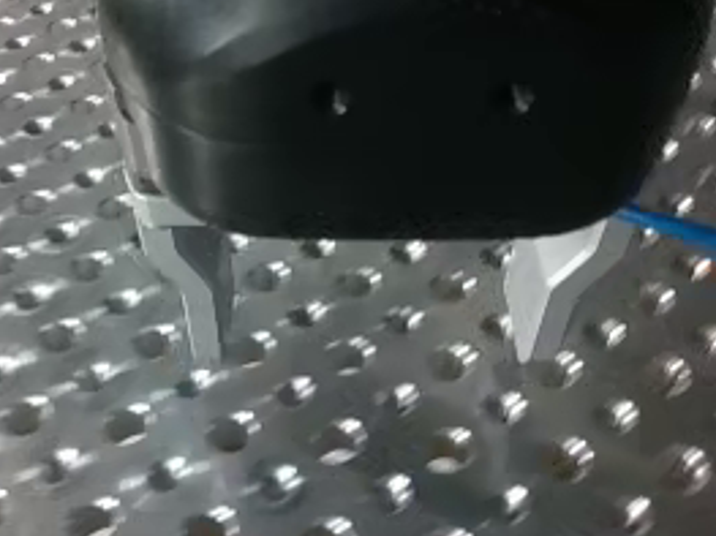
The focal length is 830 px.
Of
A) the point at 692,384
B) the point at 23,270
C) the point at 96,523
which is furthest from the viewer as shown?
the point at 23,270

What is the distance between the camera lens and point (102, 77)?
0.775 feet

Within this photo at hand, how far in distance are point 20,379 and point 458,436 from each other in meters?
0.087

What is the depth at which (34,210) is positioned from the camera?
0.649 feet

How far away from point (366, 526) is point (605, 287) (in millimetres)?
76

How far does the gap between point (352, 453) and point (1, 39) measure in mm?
180

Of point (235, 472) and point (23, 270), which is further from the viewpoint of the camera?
point (23, 270)

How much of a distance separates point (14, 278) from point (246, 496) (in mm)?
77

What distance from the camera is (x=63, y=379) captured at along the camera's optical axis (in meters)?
0.162

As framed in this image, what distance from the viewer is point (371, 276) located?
182 mm

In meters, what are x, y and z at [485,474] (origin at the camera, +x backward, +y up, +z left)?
(-0.148, -0.037, -0.023)

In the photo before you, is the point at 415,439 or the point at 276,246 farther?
the point at 276,246

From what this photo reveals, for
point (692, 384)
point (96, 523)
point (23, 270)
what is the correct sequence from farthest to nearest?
point (23, 270), point (692, 384), point (96, 523)

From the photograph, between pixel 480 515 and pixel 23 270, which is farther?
pixel 23 270

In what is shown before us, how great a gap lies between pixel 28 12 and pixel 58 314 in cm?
13.4

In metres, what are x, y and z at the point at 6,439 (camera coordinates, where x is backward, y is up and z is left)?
(-0.152, -0.032, 0.066)

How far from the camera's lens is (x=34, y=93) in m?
0.231

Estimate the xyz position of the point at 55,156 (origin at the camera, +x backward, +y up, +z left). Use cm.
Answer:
(-21.3, 2.9, 7.9)

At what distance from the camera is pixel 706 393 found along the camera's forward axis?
0.161 meters

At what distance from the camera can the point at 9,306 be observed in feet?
0.575

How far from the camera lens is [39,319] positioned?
173 millimetres

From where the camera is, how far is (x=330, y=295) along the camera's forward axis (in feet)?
0.582

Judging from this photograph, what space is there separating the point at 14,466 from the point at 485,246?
108mm
